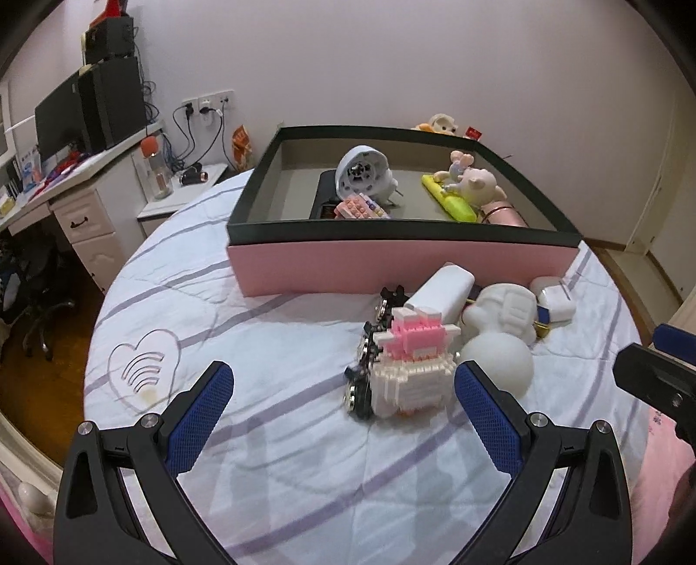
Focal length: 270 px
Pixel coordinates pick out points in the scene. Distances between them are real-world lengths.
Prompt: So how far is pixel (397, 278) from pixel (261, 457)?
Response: ~137 mm.

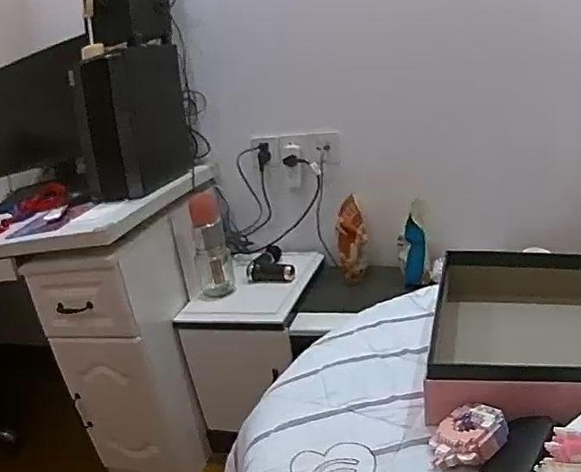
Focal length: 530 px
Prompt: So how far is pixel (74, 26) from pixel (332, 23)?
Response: ~843 mm.

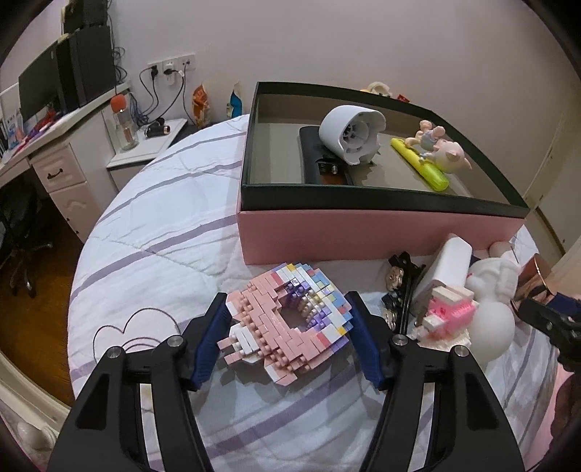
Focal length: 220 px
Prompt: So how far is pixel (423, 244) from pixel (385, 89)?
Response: ~939 mm.

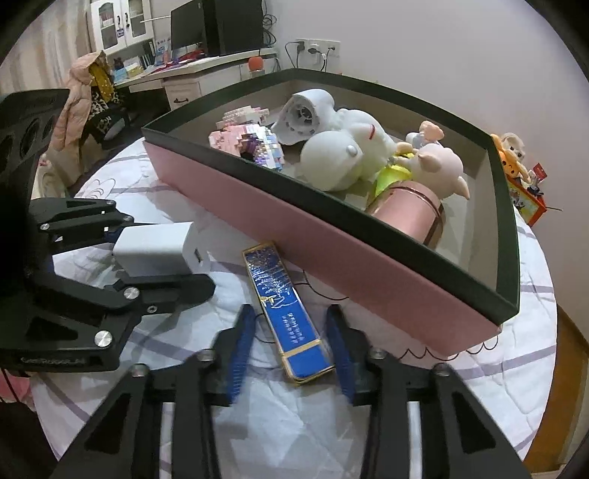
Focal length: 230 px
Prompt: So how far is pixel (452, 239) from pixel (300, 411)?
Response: ~157 mm.

